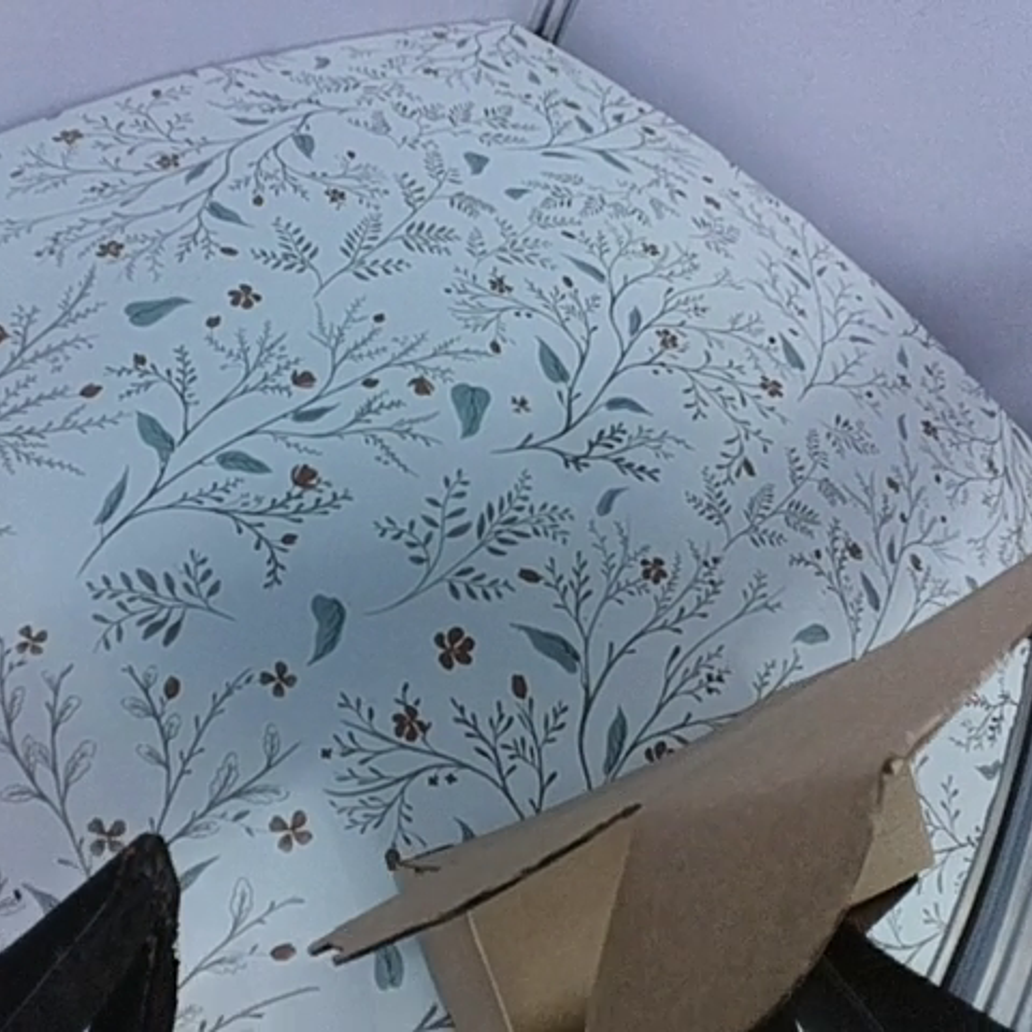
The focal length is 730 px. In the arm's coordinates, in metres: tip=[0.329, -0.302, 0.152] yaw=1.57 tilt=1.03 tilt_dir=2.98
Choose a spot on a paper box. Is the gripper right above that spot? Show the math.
Paper box: at (669, 901)
Going straight down, the gripper lands at: (318, 904)
Gap right in the image ≈ 0.021 m
Gap up in the image ≈ -0.004 m
Image right, in the arm's axes = (cos(yaw), sin(yaw)) = (cos(1.57), sin(1.57)) = (0.001, 1.000)
Image up, in the arm's axes = (-sin(yaw), cos(yaw)) = (-1.000, 0.001)
Move = gap right × image right + gap up × image up = 0.021 × (0.001, 1.000) + (-0.004) × (-1.000, 0.001) = (0.004, 0.021) m
Target = tip + move = (0.329, -0.302) + (0.004, 0.021) = (0.333, -0.281) m
Length of the move = √(0.004² + 0.021²) = 0.021 m
Lined up (within 0.02 m)? 0.021 ≥ 0.02, so no
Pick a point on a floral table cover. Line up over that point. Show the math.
Floral table cover: at (306, 461)
Going straight down, the gripper lands at: (318, 904)
Gap right in the image ≈ -0.019 m
Gap up in the image ≈ 0.176 m
Image right, in the arm's axes = (cos(yaw), sin(yaw)) = (cos(1.57), sin(1.57)) = (0.001, 1.000)
Image up, in the arm's axes = (-sin(yaw), cos(yaw)) = (-1.000, 0.001)
Move = gap right × image right + gap up × image up = -0.019 × (0.001, 1.000) + 0.176 × (-1.000, 0.001) = (-0.176, -0.019) m
Target = tip + move = (0.329, -0.302) + (-0.176, -0.019) = (0.153, -0.321) m
Length of the move = √((-0.176)² + (-0.019)²) = 0.177 m
Lined up before the move (within 0.02 m)? 0.177 ≥ 0.02, so no
